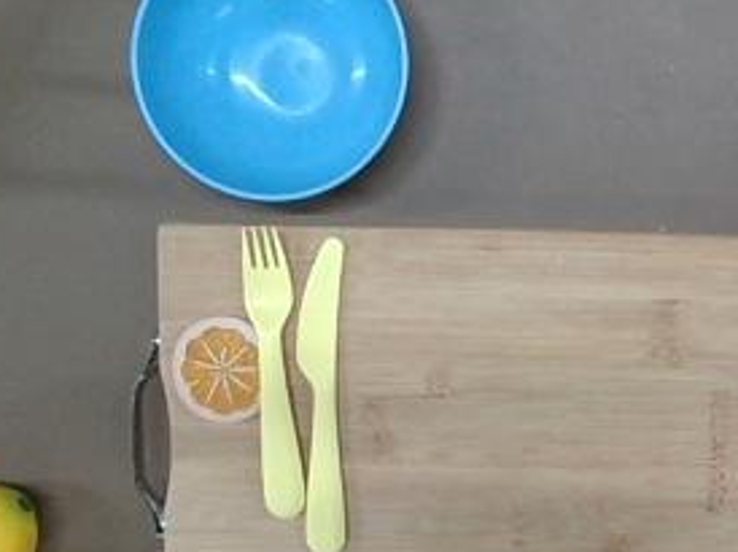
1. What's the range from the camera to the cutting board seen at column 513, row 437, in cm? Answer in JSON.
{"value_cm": 56.5}
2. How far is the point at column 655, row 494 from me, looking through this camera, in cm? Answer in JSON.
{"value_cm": 55.4}
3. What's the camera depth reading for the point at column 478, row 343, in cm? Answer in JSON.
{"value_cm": 56.4}
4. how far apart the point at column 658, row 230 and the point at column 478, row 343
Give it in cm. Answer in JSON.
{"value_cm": 11.6}
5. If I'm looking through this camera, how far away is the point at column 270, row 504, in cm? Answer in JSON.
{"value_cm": 58.7}
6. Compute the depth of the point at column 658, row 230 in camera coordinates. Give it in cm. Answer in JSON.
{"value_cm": 55.2}
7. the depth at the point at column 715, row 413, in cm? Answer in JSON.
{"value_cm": 54.4}
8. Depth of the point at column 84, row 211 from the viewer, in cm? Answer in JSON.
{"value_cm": 60.8}
